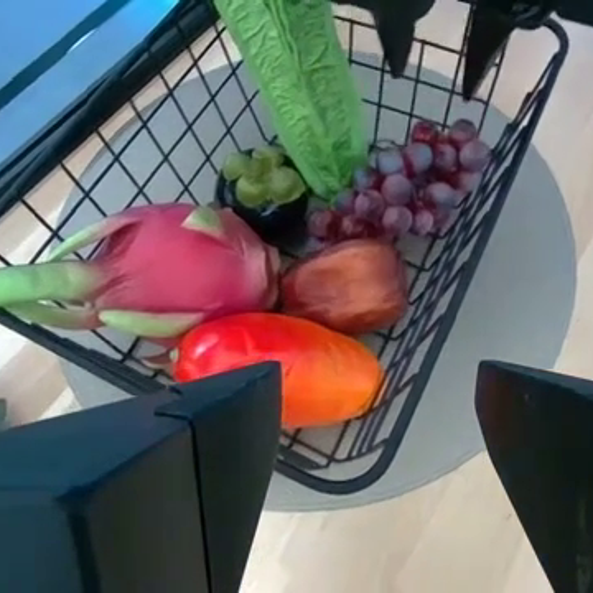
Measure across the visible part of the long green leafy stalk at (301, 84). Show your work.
True size: about 5.4 cm
Opposite edges: (265, 102), (349, 63)
Size in pixels = sqrt((349 - 265)^2 + (102 - 63)^2) = 93 px
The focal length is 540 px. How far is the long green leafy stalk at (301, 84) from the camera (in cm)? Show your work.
Depth = focal length * true size / size in pixels = 540 * 5.4 / 93 = 31.4 cm
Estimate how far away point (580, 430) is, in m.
0.077
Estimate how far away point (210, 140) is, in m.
0.431
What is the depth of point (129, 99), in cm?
45.3
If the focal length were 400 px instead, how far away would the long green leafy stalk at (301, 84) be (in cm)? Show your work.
Depth = focal length * true size / size in pixels = 400 * 5.4 / 93 = 23.2 cm
